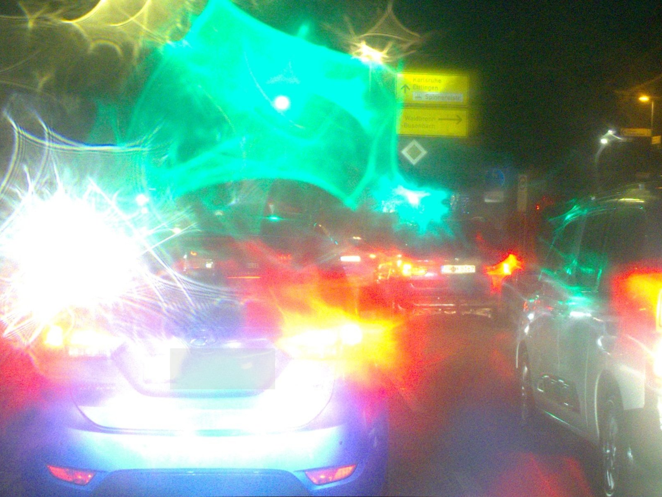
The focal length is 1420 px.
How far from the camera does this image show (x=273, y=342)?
6134 millimetres

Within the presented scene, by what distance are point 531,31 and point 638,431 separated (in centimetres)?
3726

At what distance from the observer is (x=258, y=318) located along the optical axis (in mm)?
6150

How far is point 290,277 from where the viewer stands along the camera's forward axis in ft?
20.2

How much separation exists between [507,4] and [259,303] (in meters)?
38.1

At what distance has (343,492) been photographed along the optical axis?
20.1 ft

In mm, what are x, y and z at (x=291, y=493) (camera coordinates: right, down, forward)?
(-169, 1041, 6086)

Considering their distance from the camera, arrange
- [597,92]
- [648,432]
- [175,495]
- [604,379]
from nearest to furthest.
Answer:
[175,495], [648,432], [604,379], [597,92]

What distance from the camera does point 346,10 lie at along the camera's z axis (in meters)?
43.2

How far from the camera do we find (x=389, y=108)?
43419 millimetres

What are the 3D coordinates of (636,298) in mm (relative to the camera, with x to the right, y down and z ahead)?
(1501, 246, 6999)

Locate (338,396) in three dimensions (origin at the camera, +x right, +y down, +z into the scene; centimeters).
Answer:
(3, 64, 618)

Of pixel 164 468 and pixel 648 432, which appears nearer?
pixel 164 468

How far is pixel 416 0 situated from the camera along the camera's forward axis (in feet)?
141

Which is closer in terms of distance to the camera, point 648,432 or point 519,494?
point 648,432

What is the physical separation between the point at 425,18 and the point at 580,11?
4619 mm

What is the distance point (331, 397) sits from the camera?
6158mm

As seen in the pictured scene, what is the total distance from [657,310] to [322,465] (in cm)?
206

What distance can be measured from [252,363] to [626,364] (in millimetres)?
1968

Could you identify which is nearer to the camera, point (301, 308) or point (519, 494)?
point (301, 308)

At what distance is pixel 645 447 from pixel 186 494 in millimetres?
2331

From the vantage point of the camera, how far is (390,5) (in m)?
43.1

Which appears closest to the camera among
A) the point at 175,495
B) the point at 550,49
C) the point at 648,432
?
the point at 175,495
